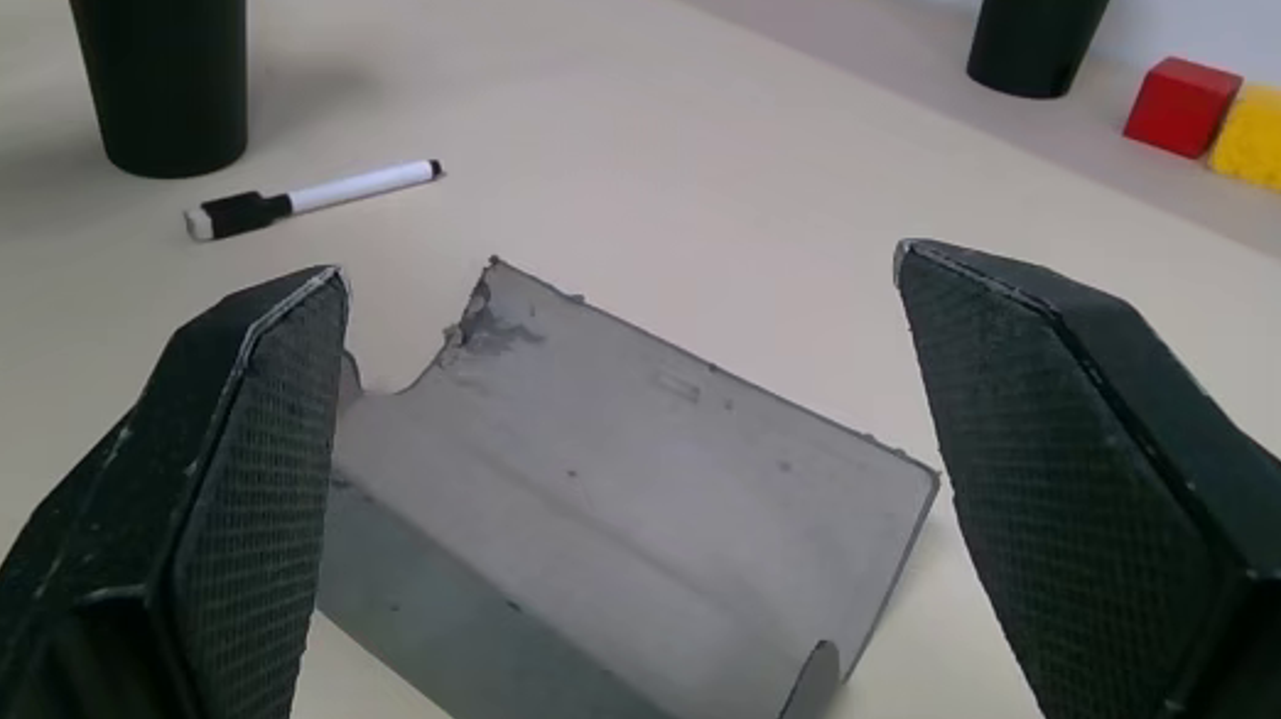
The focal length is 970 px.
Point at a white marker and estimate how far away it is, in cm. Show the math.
Position in the image: (249, 212)
Endpoints: (187, 227), (439, 164)
Apparent size = sqrt((439 - 187)^2 + (227 - 164)^2) = 260 px
Real size ≈ 11.0 cm
Depth = focal length * real size / apparent size = 970 * 11.0 / 260 = 41.0 cm
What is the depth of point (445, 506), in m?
0.26
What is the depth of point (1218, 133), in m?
0.52
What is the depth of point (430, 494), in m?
0.27
